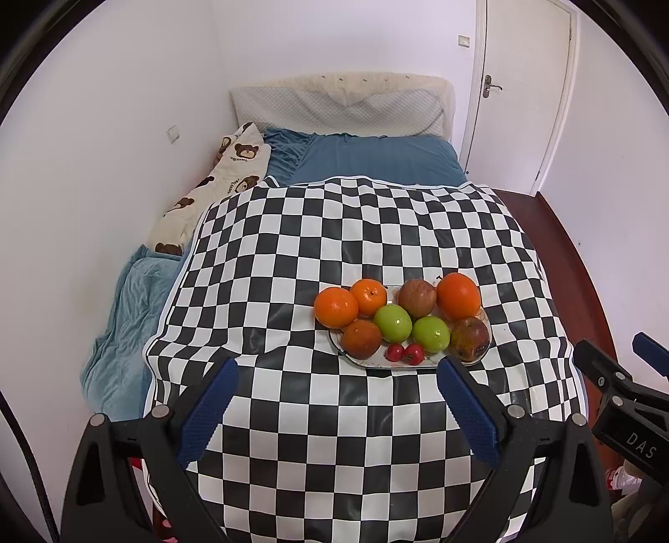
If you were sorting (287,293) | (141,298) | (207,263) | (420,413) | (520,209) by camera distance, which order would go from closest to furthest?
(420,413)
(287,293)
(207,263)
(141,298)
(520,209)

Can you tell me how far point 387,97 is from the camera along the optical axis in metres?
1.34

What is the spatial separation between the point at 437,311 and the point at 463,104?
180.4 centimetres

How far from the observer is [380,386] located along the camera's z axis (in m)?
0.34

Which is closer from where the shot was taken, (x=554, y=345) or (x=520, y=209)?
(x=554, y=345)

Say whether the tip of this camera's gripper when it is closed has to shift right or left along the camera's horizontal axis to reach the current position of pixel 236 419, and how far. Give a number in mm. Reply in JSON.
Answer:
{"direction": "left", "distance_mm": 140}

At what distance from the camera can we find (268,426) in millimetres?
296

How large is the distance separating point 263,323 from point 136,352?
68.6cm

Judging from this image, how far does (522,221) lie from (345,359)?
207.9 cm

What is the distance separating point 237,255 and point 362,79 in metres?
1.57

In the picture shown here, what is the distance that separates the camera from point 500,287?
427 mm

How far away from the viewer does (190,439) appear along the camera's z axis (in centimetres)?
6.5

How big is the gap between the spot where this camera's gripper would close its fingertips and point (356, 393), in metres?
0.23

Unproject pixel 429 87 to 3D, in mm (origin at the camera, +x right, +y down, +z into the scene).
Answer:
(605, -1301, 1240)

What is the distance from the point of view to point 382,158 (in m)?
1.33

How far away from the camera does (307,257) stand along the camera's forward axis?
44.8 cm

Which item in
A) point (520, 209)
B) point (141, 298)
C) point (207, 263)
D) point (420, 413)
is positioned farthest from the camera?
point (520, 209)

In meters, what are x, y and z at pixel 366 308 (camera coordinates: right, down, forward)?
(0.046, 0.036, 0.396)

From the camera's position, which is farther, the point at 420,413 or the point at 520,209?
the point at 520,209

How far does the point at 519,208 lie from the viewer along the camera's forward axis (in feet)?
5.76

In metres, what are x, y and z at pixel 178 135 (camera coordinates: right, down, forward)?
(-0.853, -0.802, 1.004)

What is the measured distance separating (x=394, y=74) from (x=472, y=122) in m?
0.70

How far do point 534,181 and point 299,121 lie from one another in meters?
2.12

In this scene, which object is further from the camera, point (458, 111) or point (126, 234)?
point (458, 111)

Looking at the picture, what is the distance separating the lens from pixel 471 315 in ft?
1.22

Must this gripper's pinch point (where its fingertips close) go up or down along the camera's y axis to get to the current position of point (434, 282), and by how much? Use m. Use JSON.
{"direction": "up", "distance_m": 0.039}

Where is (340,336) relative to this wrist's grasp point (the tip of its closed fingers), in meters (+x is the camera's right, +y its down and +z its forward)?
(0.006, 0.043, 0.248)
